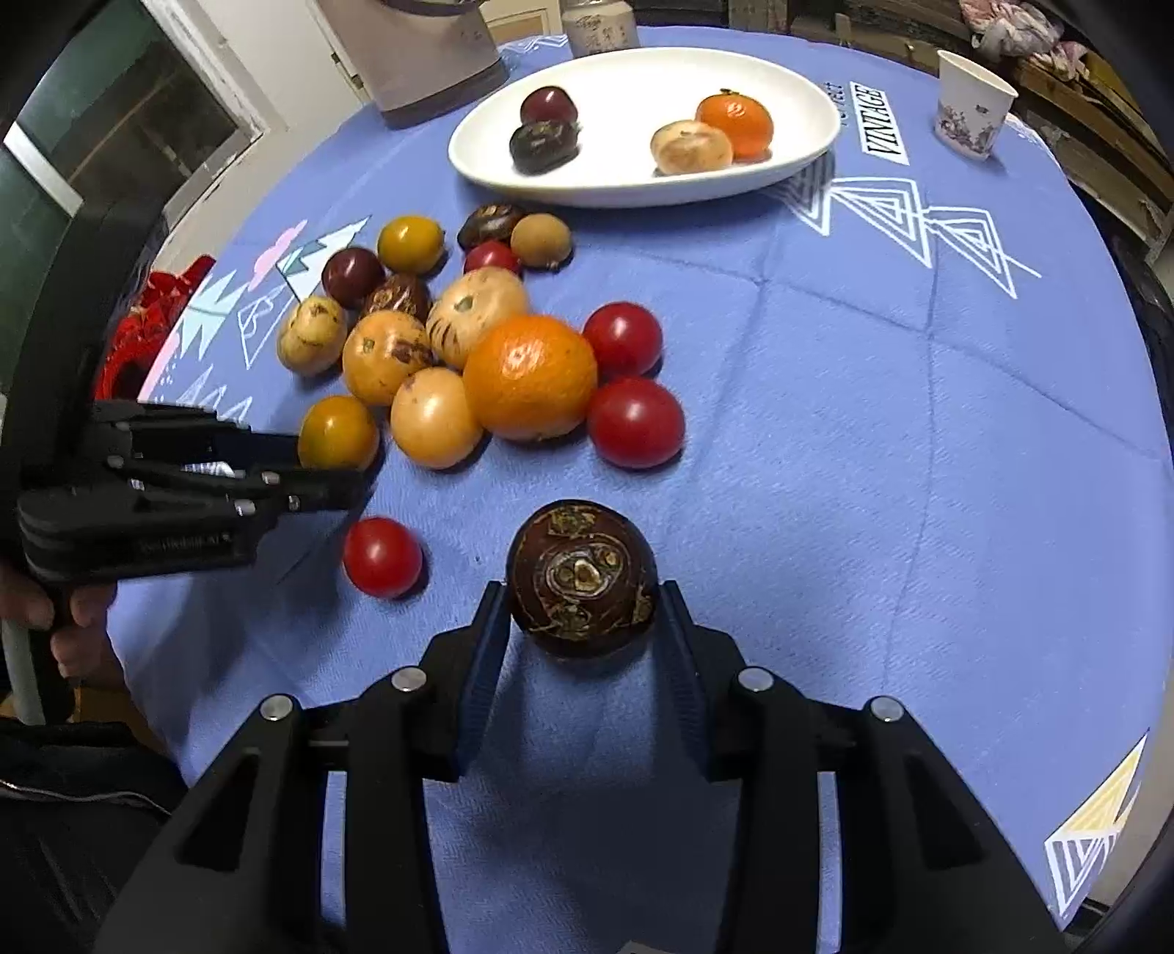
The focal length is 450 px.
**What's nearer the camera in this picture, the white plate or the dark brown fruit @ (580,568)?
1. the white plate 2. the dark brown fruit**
2

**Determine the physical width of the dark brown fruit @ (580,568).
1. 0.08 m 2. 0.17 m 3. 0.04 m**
3

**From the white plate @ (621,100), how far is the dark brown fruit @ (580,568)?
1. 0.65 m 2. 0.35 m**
2

